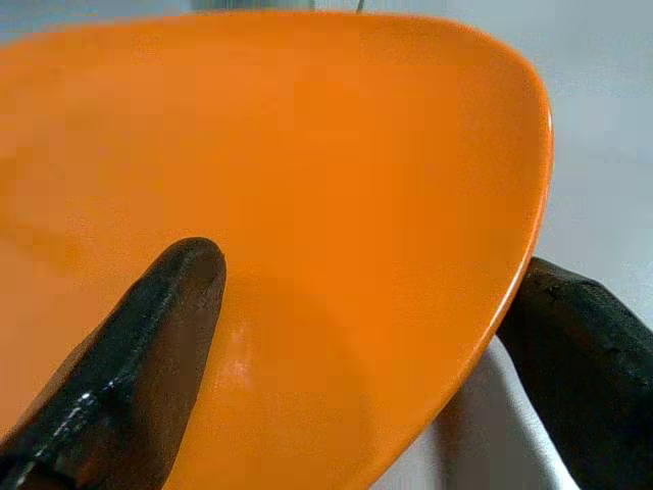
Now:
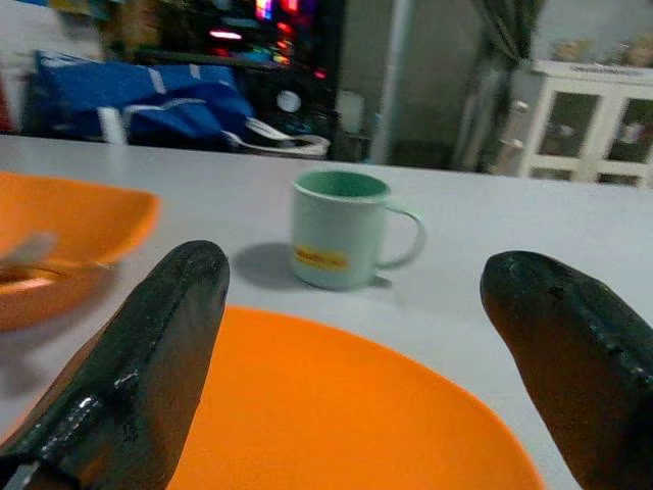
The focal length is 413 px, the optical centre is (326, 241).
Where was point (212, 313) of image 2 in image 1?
on the gripper
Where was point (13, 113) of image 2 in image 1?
out of view
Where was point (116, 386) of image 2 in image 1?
on the gripper
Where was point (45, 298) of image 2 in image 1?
out of view
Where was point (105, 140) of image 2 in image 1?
out of view
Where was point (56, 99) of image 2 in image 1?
out of view
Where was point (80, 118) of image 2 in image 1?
out of view
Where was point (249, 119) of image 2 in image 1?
out of view
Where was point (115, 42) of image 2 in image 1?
out of view
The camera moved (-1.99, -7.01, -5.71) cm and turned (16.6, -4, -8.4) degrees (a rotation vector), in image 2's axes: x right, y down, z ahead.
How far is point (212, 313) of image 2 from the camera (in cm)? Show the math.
Same point in image 1: it moves with the camera, so can't triangulate
Depth by eye ≈ 8.8 cm
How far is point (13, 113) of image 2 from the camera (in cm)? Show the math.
Same point in image 1: out of view, so can't triangulate
Depth by eye ≈ 72.1 cm
